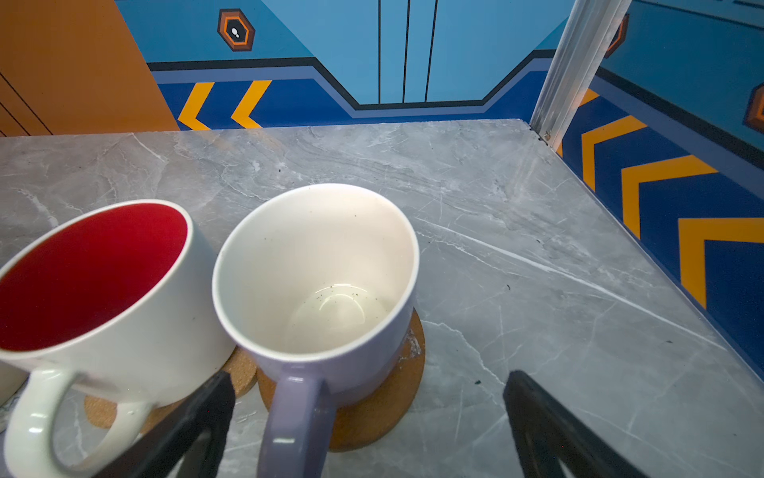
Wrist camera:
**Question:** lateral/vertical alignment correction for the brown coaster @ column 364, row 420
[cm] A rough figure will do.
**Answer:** left: 0 cm, down: 7 cm

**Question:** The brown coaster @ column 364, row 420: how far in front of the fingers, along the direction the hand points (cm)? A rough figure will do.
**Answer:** ~3 cm

